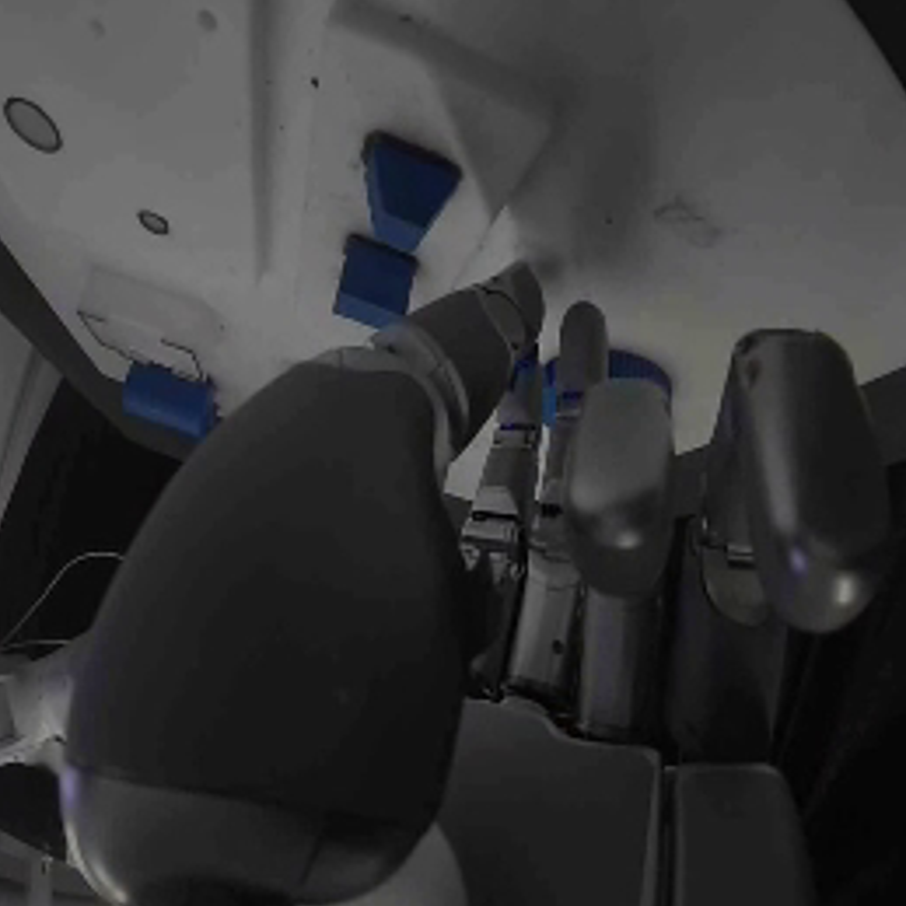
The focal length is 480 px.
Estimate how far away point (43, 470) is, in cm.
176.0
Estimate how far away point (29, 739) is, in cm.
45.7
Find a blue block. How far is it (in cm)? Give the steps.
Position in the image: (404, 187)
Edge pixels: (368, 182), (439, 212)
Apparent span = sqrt((439 - 368)**2 + (212 - 182)**2) = 77 px
True span ~ 1.7 cm
Depth = focal length * true span / apparent span = 480 * 1.7 / 77 = 10.6 cm
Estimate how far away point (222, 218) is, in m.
0.148
